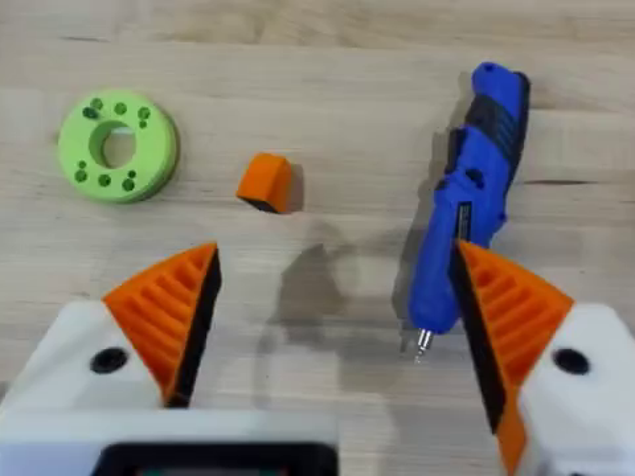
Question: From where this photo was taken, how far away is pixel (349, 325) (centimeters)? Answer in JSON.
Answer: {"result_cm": 38.2}

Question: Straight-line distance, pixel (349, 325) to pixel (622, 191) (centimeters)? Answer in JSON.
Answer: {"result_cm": 23.9}

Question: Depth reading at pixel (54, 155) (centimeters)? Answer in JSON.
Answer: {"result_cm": 40.2}

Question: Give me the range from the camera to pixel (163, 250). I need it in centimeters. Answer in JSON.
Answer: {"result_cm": 39.3}

